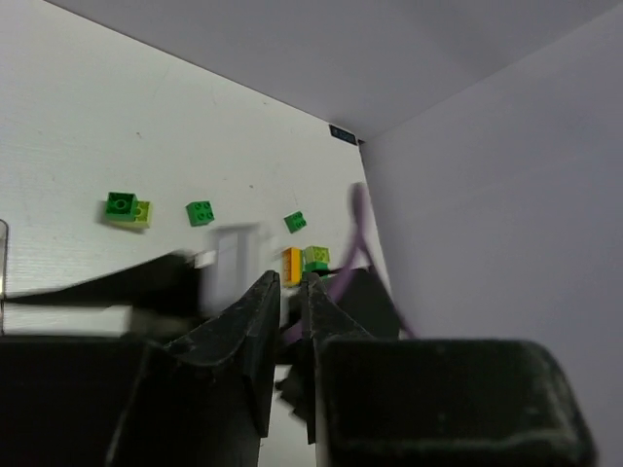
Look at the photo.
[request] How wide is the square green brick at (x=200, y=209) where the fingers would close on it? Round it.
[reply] 4 cm.
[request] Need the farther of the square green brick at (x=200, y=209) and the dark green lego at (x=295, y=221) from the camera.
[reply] The dark green lego.
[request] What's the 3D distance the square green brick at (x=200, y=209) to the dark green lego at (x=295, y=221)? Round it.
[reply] 20 cm.
